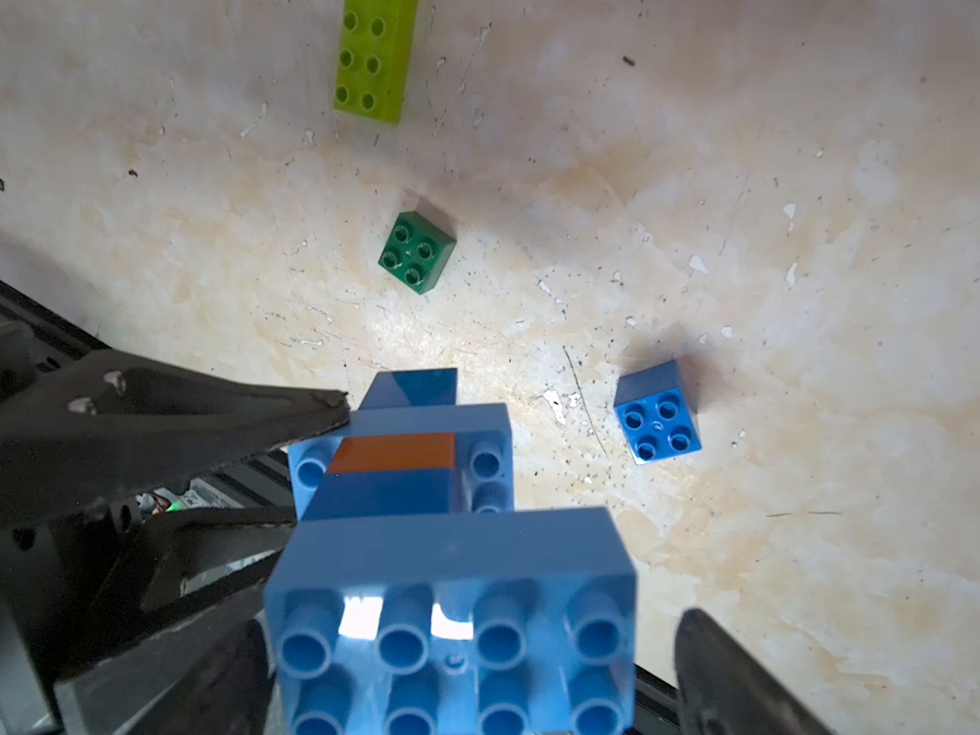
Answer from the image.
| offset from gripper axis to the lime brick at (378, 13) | 4.8 centimeters to the left / 12.0 centimeters up. |
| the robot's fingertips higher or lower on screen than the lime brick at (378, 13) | Lower. |
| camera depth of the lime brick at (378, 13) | 25.0 centimeters. |
